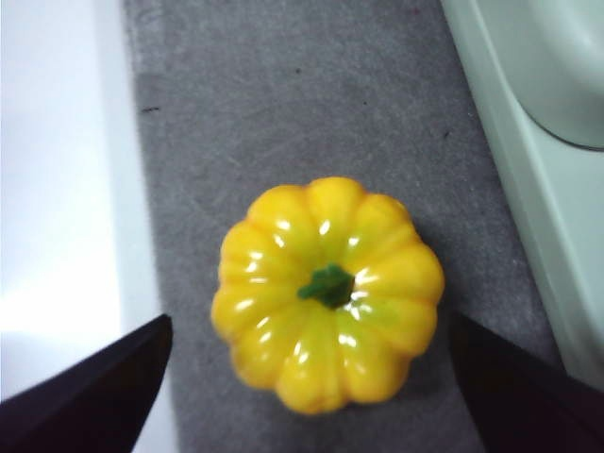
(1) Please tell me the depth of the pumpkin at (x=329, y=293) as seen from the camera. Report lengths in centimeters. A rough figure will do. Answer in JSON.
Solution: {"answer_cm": 13}
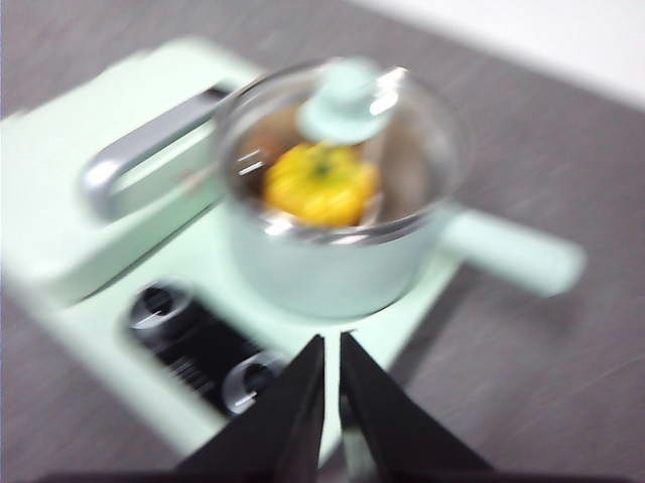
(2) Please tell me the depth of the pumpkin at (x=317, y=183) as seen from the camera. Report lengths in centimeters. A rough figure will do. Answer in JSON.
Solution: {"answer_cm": 31}
